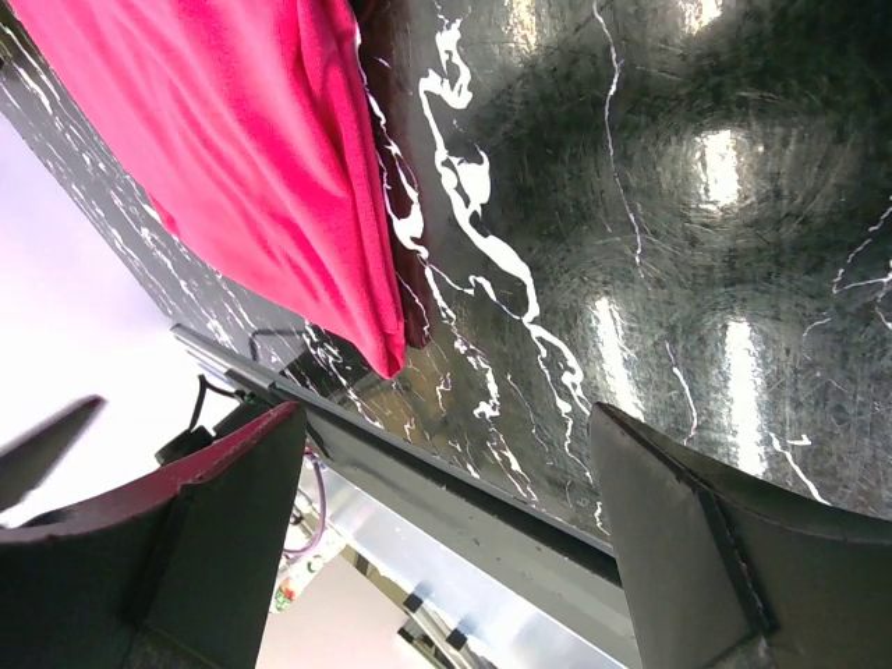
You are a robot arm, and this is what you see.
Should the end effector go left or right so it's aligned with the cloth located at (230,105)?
left
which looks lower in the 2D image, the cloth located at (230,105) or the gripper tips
the gripper tips
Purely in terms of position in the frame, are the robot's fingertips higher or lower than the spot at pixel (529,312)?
lower
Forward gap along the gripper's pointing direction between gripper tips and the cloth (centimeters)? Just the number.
9.3
